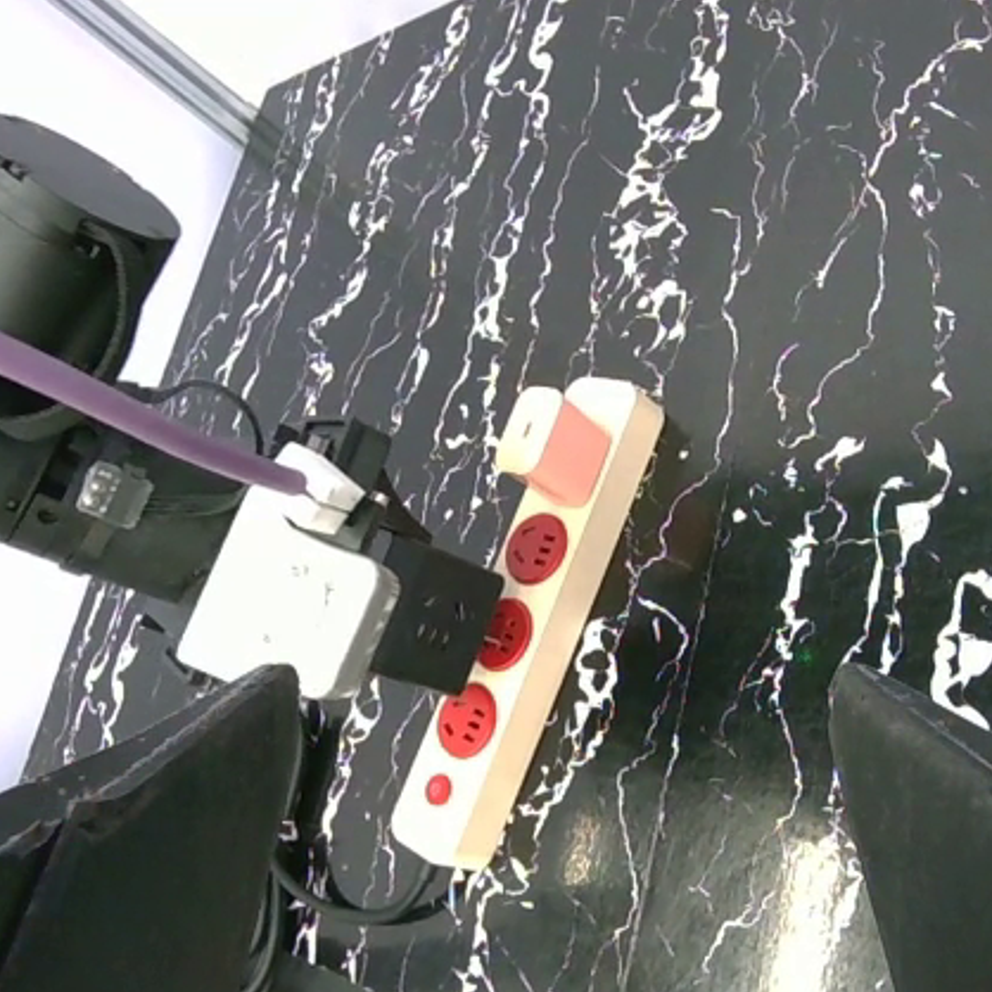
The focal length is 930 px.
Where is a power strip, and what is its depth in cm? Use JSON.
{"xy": [475, 758], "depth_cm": 43.8}
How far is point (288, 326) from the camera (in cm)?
72.6
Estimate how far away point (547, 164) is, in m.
0.602
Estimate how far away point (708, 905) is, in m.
0.380
